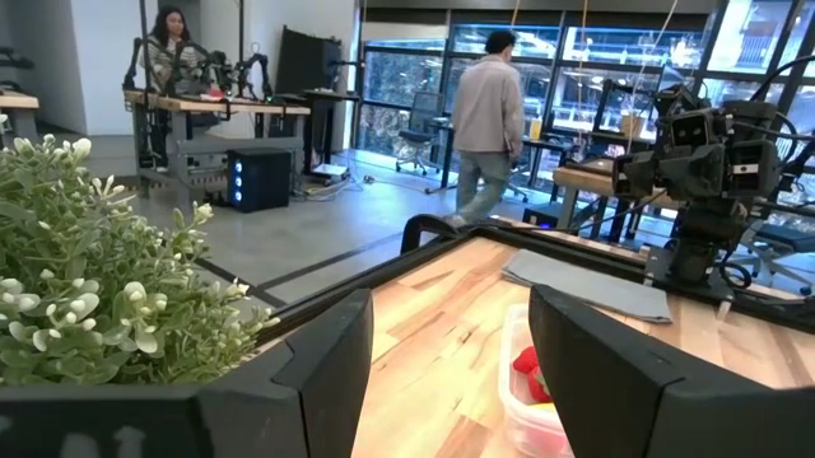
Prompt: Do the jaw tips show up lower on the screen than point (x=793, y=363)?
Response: No.

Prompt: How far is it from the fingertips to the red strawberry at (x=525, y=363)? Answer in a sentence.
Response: Distance from the claw tips to the red strawberry at (x=525, y=363) is estimated at 32.5 centimetres.

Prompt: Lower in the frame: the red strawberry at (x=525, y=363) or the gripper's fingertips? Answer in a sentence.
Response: The red strawberry at (x=525, y=363) is lower in the frame.

